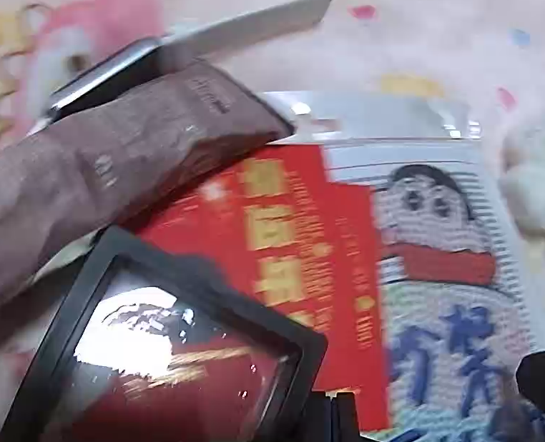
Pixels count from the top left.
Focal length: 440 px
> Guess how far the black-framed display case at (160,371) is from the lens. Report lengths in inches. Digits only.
4.3
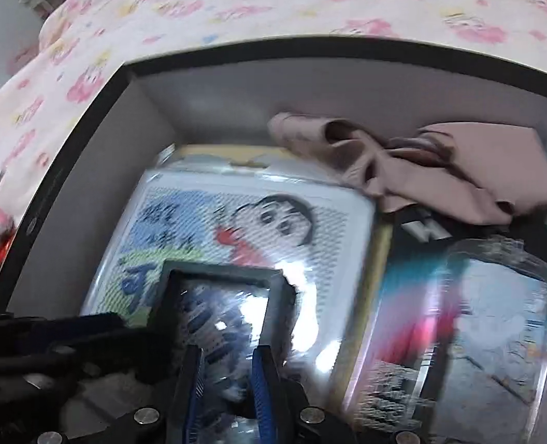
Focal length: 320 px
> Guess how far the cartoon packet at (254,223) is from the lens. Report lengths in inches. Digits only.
7.0
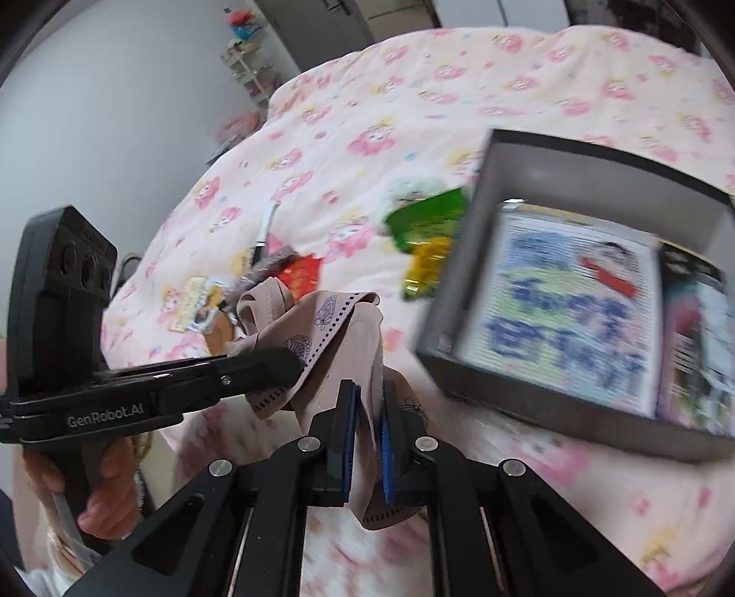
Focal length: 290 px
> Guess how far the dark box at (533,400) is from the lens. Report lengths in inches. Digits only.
5.3
